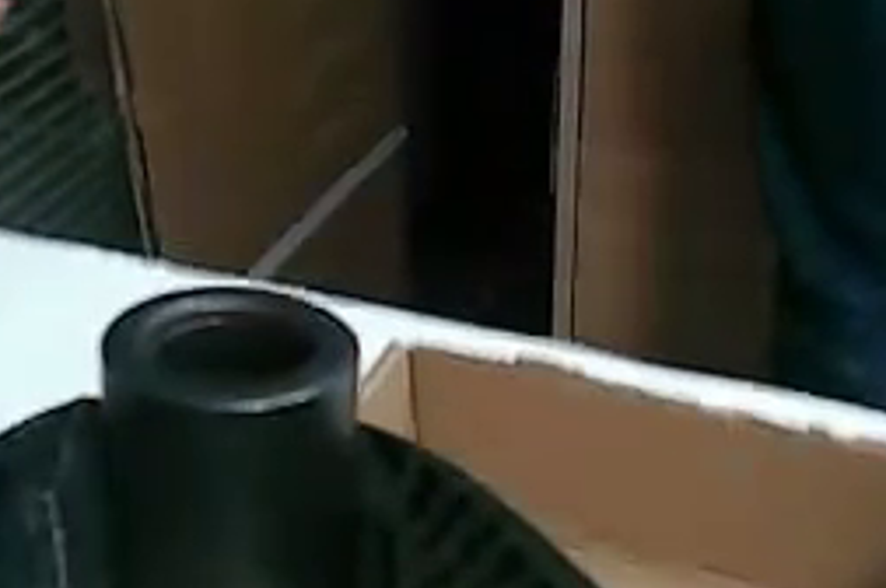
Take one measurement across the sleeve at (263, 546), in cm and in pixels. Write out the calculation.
True size ≈ 2.0 cm
Endpoints: (110, 550), (355, 545)
Size in pixels = √((355 − 110)² + (550 − 545)²) = 245 px
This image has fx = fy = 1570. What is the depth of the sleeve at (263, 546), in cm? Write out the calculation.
Distance from the camera = focal length × true size / size in pixels = 1570 × 2.0 / 245 = 12.8 cm
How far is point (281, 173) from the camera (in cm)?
162.5
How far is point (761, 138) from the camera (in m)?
1.169
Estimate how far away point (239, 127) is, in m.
1.520
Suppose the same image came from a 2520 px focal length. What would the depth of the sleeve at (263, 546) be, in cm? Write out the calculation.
Distance from the camera = focal length × true size / size in pixels = 2520 × 2.0 / 245 = 20.6 cm
